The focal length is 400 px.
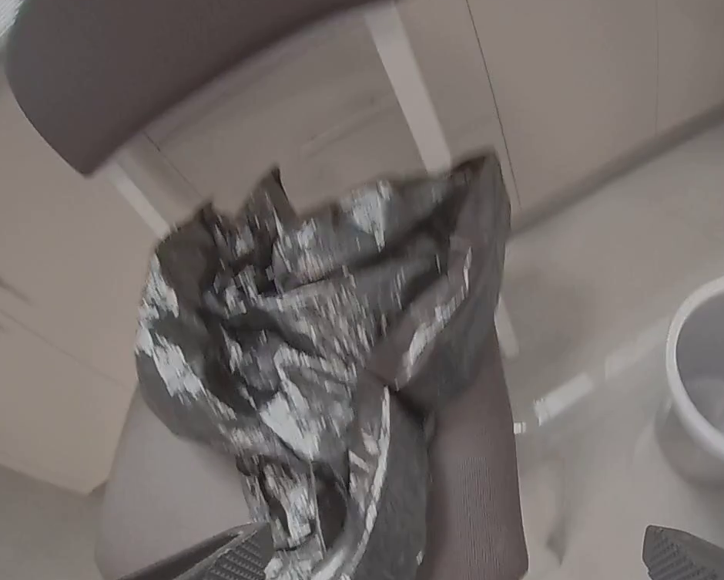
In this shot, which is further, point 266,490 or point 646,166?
point 646,166

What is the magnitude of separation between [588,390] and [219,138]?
2.232 ft

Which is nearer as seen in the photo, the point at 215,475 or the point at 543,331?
the point at 215,475

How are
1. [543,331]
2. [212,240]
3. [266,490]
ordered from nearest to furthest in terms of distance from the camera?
[266,490], [212,240], [543,331]

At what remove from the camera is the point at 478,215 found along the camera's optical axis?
0.835ft

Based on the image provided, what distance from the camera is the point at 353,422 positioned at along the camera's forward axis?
0.202 m

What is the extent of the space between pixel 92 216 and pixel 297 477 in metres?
0.502

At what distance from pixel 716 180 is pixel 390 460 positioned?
1.022 metres

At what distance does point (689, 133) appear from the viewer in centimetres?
81.6

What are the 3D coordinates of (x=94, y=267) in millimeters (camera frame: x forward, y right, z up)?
(563, -403, 41)

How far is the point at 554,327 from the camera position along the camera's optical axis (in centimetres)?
68.8

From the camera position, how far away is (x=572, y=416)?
573 millimetres

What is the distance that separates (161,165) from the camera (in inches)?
20.23

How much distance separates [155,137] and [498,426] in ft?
1.713

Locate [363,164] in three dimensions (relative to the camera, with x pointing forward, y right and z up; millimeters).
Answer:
(605, -2, 190)

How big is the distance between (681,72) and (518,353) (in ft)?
2.267

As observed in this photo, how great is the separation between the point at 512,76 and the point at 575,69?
13.0 centimetres

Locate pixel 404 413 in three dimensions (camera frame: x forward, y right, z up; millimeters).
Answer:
(204, 21, -65)

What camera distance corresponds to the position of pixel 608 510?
45.5 cm

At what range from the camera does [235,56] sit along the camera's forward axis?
0.321 m

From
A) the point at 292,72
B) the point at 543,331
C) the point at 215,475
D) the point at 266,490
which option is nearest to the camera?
the point at 266,490

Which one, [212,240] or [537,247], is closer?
[212,240]

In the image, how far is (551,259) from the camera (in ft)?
2.581
